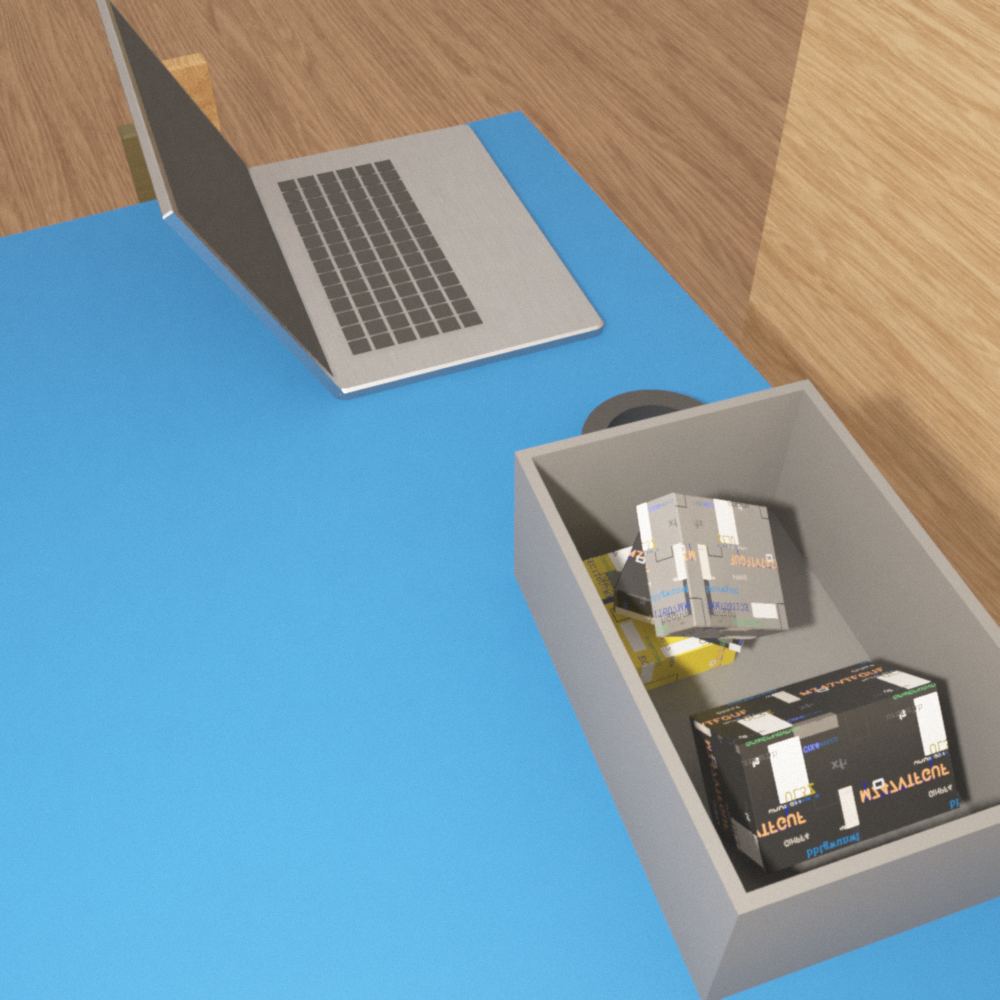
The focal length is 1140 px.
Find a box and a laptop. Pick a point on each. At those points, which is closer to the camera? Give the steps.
Box: at (711, 568), depth: about 62.1 cm
Laptop: at (357, 241), depth: about 101.4 cm
Compare the depths: 62.1 < 101.4
Answer: box
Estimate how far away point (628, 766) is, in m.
0.617
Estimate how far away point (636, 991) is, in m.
0.596
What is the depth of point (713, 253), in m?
2.428
